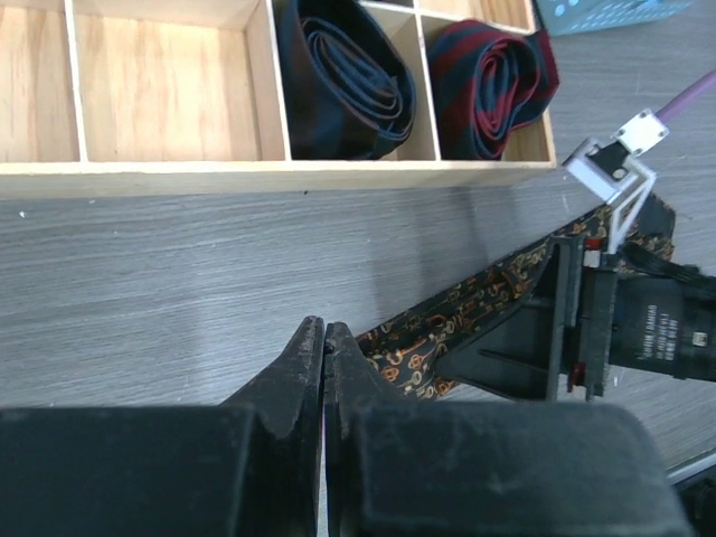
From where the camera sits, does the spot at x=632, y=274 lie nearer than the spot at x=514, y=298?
yes
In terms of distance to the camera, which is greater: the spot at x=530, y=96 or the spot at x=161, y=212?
spot at x=530, y=96
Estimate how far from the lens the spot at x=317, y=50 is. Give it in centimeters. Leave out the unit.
29
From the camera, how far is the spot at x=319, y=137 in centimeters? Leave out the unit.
29
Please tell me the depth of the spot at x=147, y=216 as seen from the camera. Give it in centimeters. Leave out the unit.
29
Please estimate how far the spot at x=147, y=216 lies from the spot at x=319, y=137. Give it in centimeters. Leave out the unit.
11
